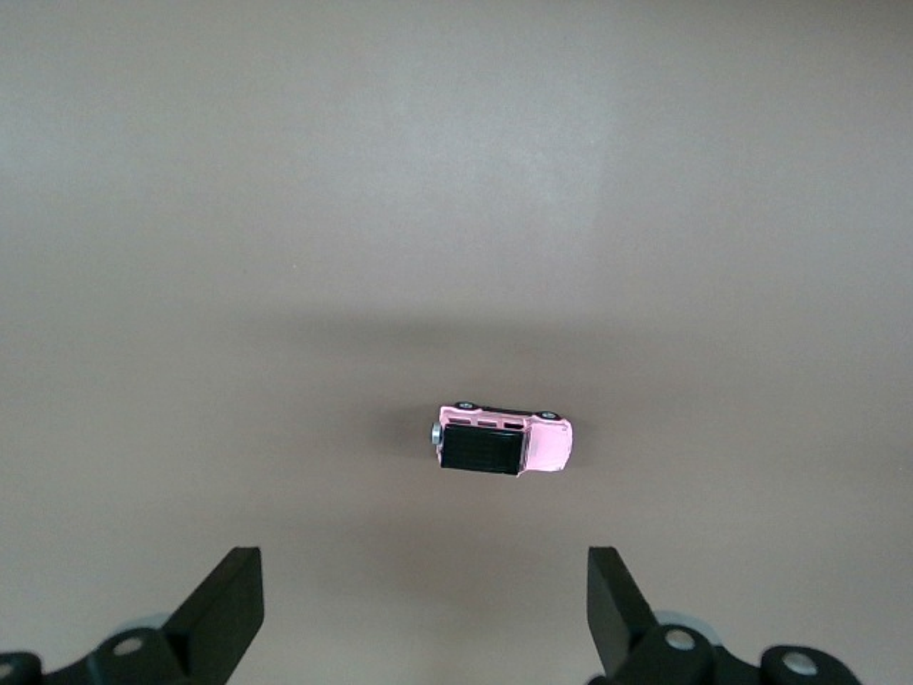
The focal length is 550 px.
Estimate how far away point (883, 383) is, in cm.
51.7
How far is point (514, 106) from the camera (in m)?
0.47
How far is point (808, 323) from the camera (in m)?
0.51
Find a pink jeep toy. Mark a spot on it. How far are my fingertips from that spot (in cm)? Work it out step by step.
Where the fingertips would meet: at (426, 557), depth ~ 16.4 cm
Pink jeep toy: at (477, 438), depth ~ 48.6 cm
Forward = object depth - fingertip depth = 48.6 - 16.4 = 32.2 cm
Right of the fingertips ~ 2.5 cm
Down from the fingertips ~ 1.7 cm
Distance = sqrt(forward**2 + right**2 + down**2) = sqrt(32.2**2 + 2.5**2 + 1.7**2) = 32.3 cm
